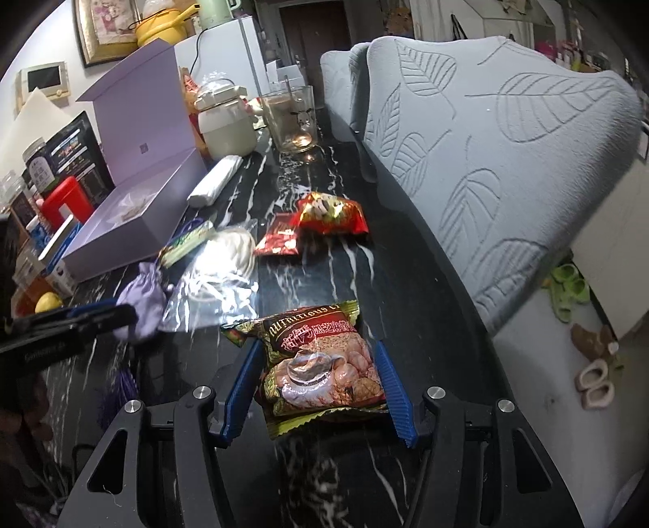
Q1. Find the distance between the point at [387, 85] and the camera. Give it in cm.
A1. About 30.5 cm

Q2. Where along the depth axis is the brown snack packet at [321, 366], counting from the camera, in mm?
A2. About 96 mm

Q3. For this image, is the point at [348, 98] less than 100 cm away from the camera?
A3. Yes

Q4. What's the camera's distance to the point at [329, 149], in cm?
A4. About 36.8 cm

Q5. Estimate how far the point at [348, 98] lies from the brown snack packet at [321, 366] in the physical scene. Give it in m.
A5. About 0.637 m

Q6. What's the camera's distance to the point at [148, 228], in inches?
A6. About 9.1 in

